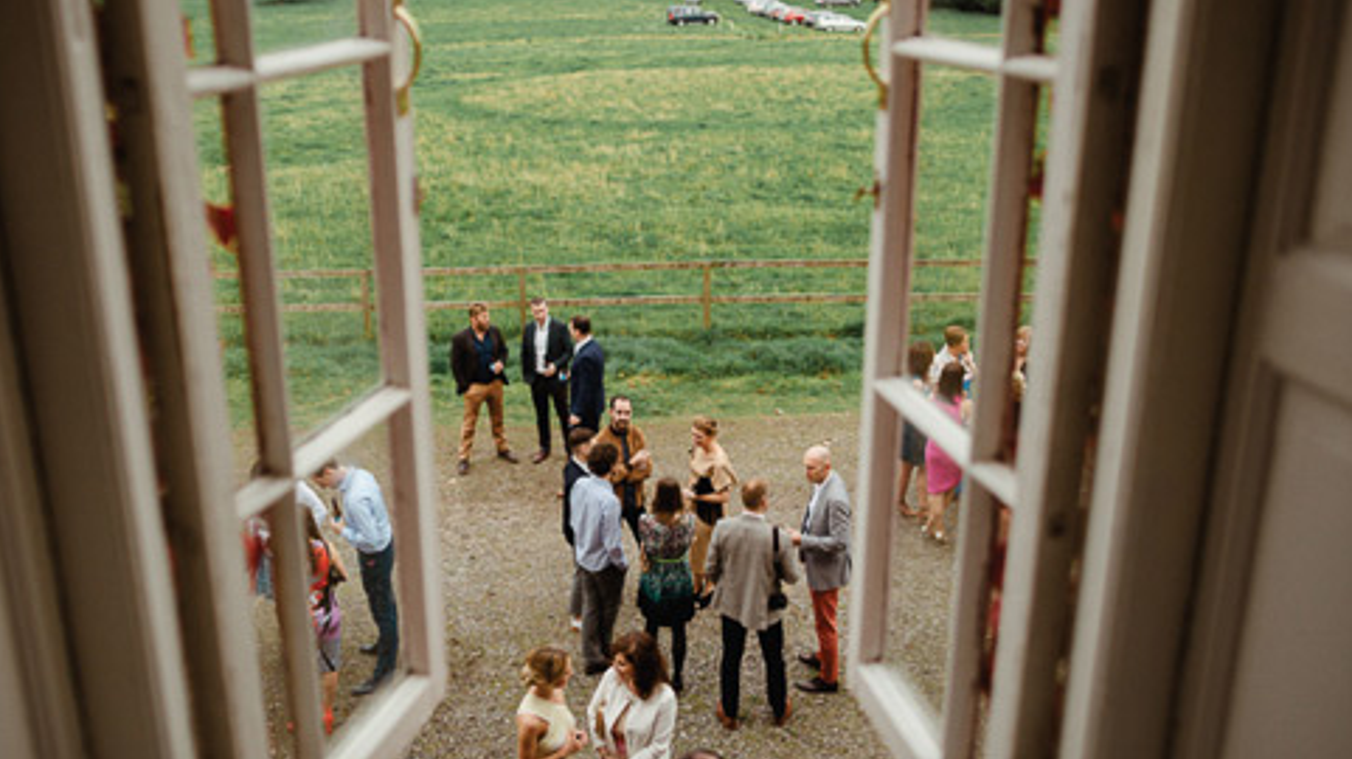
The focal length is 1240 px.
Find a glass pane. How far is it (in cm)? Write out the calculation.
Position in the image: (321, 243)
Opposite edges: (313, 77), (330, 417)
Size in pixels = √((330 - 313)² + (417 - 77)²) = 340 px
Real size ≈ 43.0 cm
Distance from the camera = focal length × real size / size in pixels = 1240 × 43.0 / 340 = 156.8 cm
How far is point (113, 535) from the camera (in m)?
1.313
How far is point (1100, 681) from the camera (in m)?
1.358
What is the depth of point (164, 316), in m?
1.332
